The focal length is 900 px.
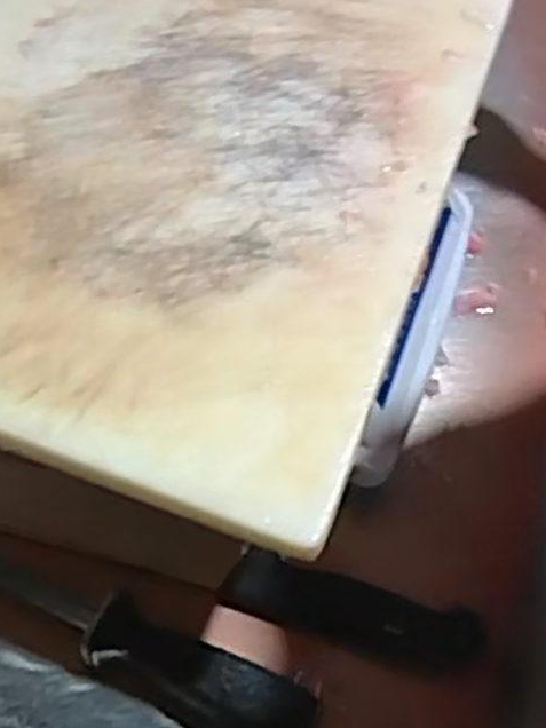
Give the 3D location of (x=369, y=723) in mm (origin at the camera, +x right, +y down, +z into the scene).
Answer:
(50, 183, 500)

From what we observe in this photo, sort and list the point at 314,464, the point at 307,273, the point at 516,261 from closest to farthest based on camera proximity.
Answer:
the point at 314,464, the point at 307,273, the point at 516,261

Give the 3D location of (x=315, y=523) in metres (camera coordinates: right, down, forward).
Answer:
(0.017, 0.061, 0.369)

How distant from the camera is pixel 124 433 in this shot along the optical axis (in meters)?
0.386

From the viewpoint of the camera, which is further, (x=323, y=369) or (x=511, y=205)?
(x=511, y=205)

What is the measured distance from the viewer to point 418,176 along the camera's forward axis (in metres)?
0.456

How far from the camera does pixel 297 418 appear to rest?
1.279ft

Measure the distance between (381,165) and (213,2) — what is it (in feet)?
0.537

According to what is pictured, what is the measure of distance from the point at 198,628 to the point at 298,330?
7.94 inches

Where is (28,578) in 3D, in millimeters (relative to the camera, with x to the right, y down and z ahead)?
(-137, 117, 530)

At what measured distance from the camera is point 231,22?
51.8cm

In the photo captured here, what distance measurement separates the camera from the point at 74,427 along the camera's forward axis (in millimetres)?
388

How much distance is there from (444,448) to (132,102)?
11.38 inches

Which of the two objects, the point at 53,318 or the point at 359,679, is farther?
the point at 359,679

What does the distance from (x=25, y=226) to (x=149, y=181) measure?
0.066 meters

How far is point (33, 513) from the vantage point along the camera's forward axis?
561 millimetres

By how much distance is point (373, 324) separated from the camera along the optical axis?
16.34 inches

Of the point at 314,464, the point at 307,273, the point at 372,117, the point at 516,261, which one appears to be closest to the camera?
the point at 314,464

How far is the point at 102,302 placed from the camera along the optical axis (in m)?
0.417

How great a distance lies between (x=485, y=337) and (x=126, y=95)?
29.9 centimetres

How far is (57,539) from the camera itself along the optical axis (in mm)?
549

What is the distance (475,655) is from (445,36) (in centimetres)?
34.5

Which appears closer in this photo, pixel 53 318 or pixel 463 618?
pixel 53 318
